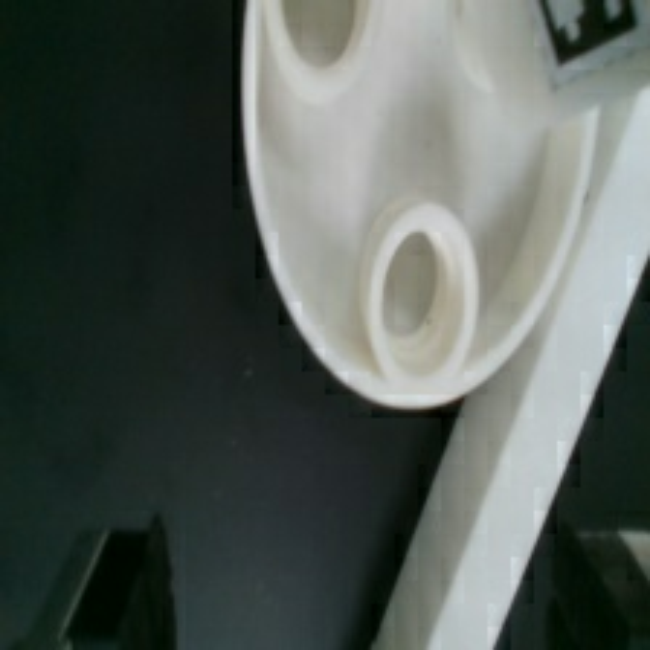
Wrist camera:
Let me know the depth of pixel (248,480). About 0.166m
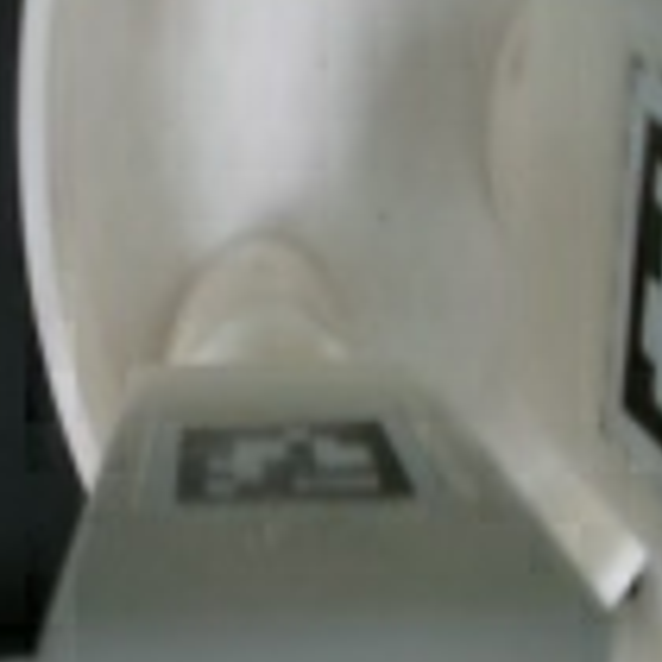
Let me know the depth of pixel (154,331). About 0.156m
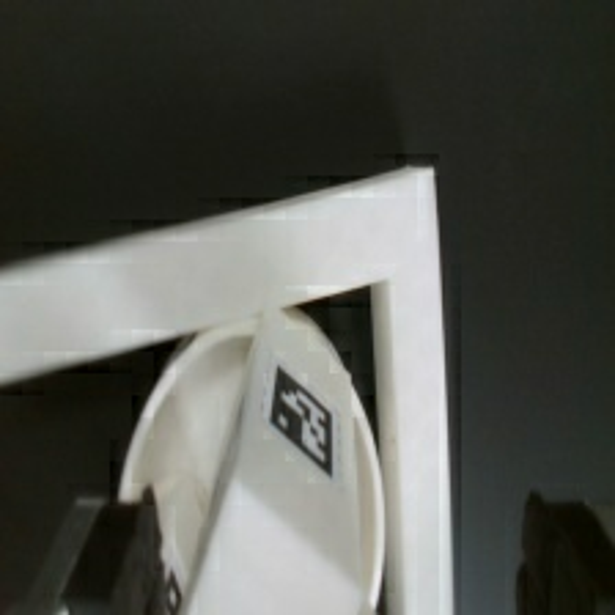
Let me know the depth of pixel (355,144). About 0.185m
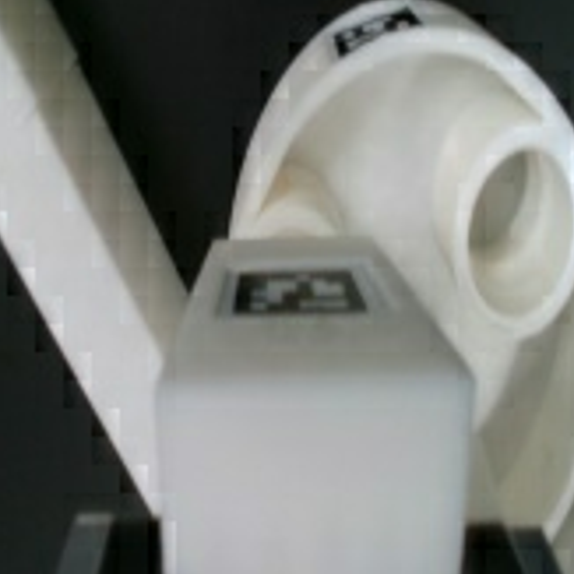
Let me know the depth of pixel (294,22). About 0.161m
